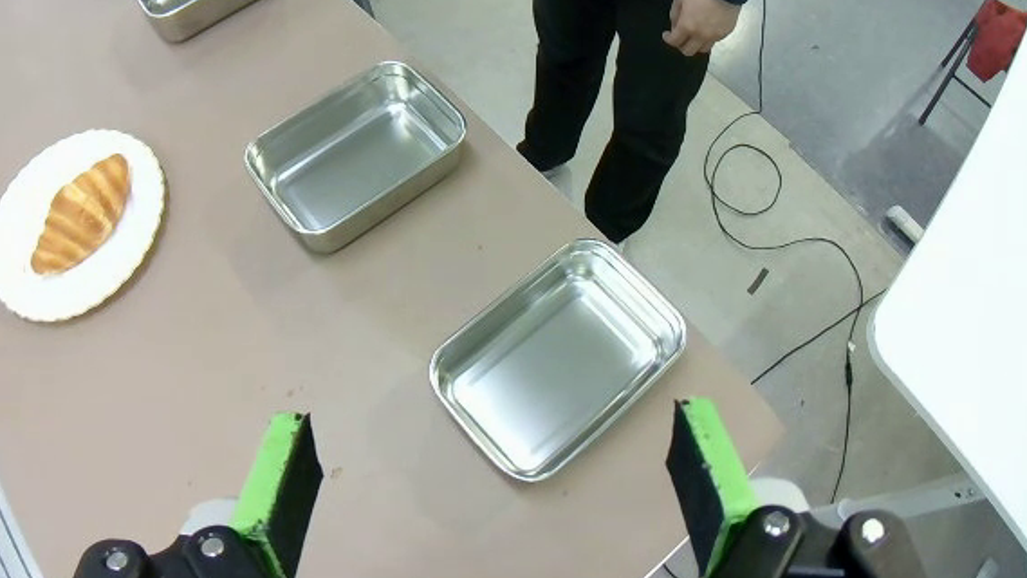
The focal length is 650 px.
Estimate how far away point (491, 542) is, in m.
0.468
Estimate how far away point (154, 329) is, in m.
0.551
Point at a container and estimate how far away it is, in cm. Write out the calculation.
Location: (560, 358)
Opposite edges: (467, 435), (649, 283)
Apparent size = sqrt((649 - 467)**2 + (435 - 283)**2) = 237 px
Real size ~ 18.8 cm
Distance = focal length * real size / apparent size = 650 * 18.8 / 237 = 51.6 cm
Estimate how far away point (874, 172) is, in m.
1.689
